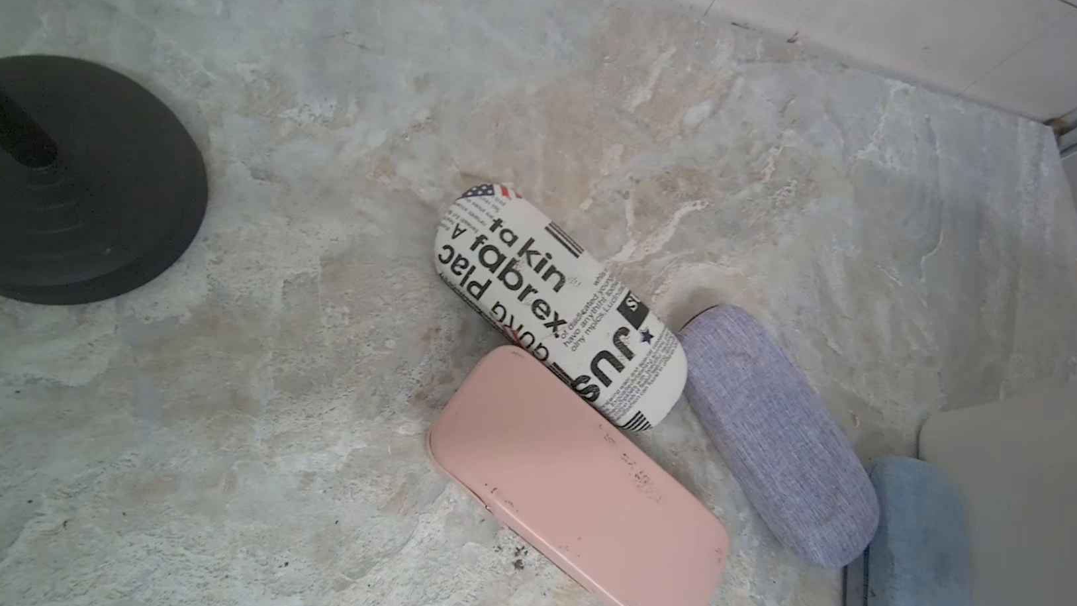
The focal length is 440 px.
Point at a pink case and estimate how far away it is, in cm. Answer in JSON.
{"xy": [523, 443], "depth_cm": 21.4}
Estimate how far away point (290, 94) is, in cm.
24.9
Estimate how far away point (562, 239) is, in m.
0.236
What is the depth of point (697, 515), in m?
0.230
